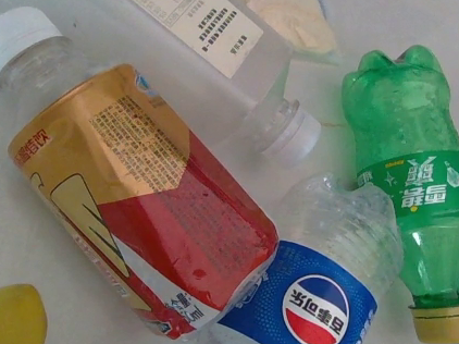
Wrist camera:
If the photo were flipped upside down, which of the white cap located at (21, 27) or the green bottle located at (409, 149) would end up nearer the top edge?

The green bottle.

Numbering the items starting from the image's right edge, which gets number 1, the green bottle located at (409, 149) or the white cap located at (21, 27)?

The green bottle.

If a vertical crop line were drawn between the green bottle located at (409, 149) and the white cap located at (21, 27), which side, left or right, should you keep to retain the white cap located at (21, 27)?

Left.

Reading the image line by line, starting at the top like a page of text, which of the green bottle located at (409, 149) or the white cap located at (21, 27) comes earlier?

The white cap.

